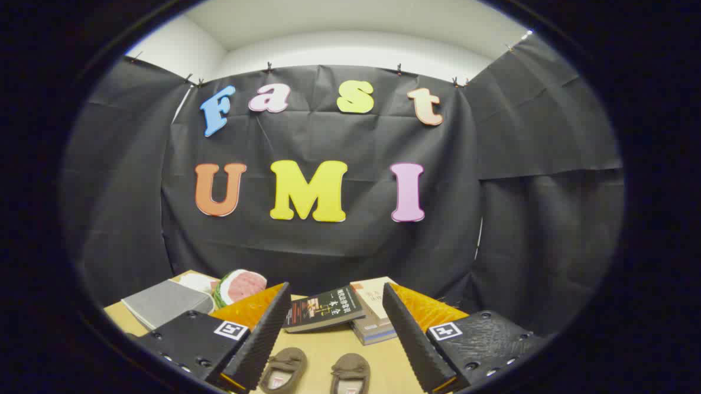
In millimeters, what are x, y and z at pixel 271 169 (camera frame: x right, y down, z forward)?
(-376, -151, 850)

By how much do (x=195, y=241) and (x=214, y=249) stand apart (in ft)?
0.493

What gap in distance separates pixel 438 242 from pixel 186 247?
140.2 centimetres

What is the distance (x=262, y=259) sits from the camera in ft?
2.633

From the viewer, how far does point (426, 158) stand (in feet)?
2.901

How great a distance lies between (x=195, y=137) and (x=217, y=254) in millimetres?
818

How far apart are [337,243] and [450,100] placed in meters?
1.137

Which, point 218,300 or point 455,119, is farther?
point 455,119

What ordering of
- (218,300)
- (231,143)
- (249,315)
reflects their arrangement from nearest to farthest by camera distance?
(249,315) < (218,300) < (231,143)

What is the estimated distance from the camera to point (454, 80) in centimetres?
88.5

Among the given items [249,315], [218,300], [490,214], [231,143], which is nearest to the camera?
[249,315]

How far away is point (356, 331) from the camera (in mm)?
430

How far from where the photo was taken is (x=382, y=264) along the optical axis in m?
0.846

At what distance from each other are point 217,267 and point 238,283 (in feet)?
1.366

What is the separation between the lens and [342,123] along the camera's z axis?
0.881m

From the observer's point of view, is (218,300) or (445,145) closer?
(218,300)

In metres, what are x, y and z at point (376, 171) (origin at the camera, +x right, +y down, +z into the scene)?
(0.120, -0.136, 0.881)

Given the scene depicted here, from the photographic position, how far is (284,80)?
873 mm

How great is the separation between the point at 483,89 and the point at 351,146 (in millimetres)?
894

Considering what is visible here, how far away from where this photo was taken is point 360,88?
2.912ft

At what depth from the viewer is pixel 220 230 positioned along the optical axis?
2.621 feet

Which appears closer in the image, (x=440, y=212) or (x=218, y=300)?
(x=218, y=300)

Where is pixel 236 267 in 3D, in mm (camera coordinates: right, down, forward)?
(-581, 416, 782)
